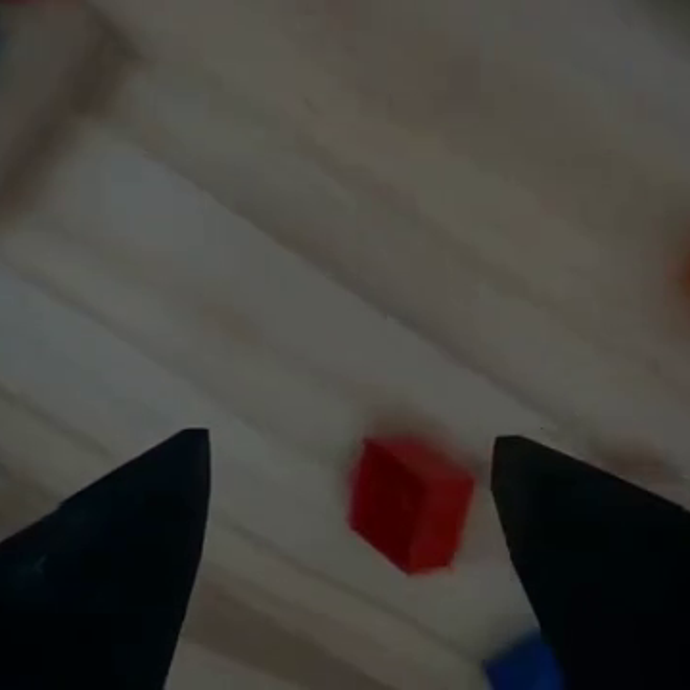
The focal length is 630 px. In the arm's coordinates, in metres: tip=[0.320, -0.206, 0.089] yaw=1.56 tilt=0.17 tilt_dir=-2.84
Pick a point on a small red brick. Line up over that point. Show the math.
Small red brick: at (411, 503)
Going straight down, the gripper lands at: (349, 344)
Offset right in the picture ≈ 0.018 m
Offset up in the picture ≈ -0.042 m
Picture right, in the arm's axes = (cos(yaw), sin(yaw)) = (cos(1.56), sin(1.56)) = (0.011, 1.000)
Picture up, in the arm's axes = (-sin(yaw), cos(yaw)) = (-1.000, 0.011)
Move = offset right × picture right + offset up × picture up = 0.018 × (0.011, 1.000) + (-0.042) × (-1.000, 0.011) = (0.042, 0.018) m
Target = tip + move = (0.320, -0.206) + (0.042, 0.018) = (0.362, -0.188) m
Length of the move = √(0.042² + 0.018²) = 0.046 m
Already lined up (within 0.02 m)? 0.046 ≥ 0.02, so no
